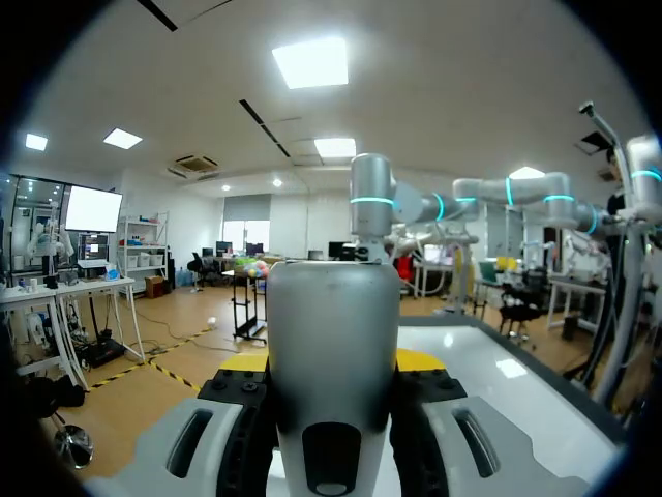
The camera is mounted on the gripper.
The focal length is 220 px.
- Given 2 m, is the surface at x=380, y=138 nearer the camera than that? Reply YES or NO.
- NO.
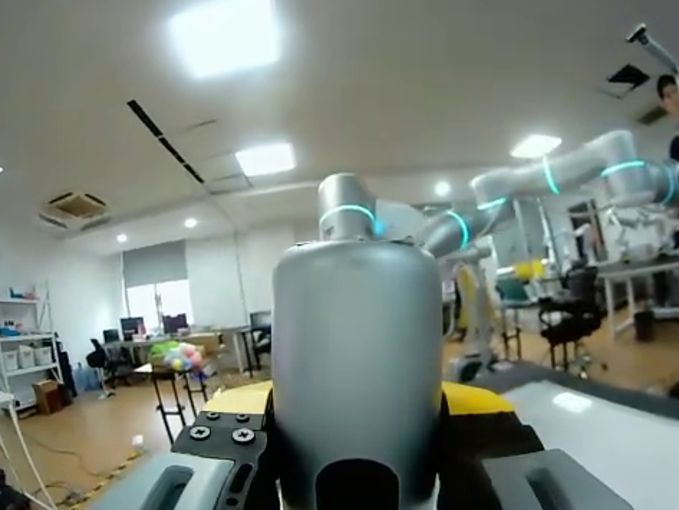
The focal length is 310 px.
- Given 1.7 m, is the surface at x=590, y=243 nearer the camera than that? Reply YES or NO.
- NO.
